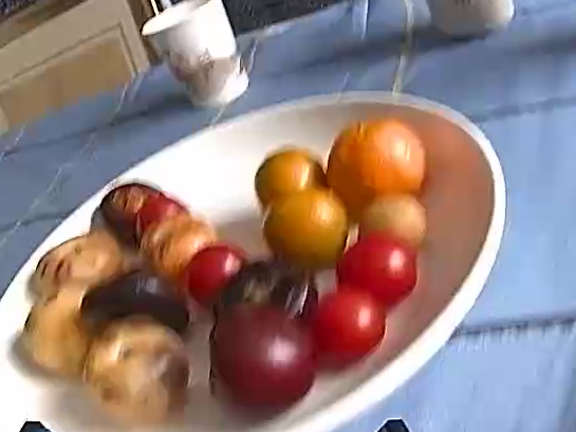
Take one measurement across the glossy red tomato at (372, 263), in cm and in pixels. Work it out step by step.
Real size ~ 2.9 cm
Endpoints: (346, 251), (415, 283)
Size in pixels = sqrt((415 - 346)**2 + (283 - 251)**2) = 76 px
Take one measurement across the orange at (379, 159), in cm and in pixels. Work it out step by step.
Real size ~ 4.7 cm
Endpoints: (328, 181), (422, 141)
Size in pixels = sqrt((422 - 328)**2 + (181 - 141)**2) = 102 px
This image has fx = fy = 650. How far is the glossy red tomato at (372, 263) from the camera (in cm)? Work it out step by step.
Distance = focal length * real size / size in pixels = 650 * 2.9 / 76 = 24.8 cm
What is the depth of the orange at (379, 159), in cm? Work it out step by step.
Distance = focal length * real size / size in pixels = 650 * 4.7 / 102 = 30.0 cm
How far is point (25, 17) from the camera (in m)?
1.437
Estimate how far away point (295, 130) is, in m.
0.372
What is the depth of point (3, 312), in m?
0.334
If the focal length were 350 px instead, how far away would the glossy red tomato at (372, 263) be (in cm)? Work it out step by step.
Distance = focal length * real size / size in pixels = 350 * 2.9 / 76 = 13.4 cm
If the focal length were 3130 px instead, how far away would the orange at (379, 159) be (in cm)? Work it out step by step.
Distance = focal length * real size / size in pixels = 3130 * 4.7 / 102 = 144.2 cm
